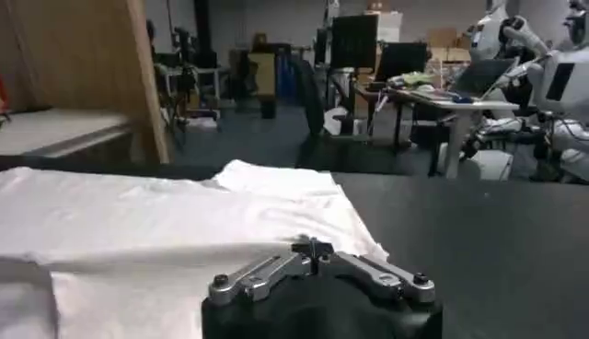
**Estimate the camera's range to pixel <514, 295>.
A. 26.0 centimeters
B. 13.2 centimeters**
A

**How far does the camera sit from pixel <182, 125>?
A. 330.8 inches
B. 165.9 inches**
B

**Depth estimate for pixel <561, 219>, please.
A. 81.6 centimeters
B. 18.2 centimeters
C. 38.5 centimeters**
C

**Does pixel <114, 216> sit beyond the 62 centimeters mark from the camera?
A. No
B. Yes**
A

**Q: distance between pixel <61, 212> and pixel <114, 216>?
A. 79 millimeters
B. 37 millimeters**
A

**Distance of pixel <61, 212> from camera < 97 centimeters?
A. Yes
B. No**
A

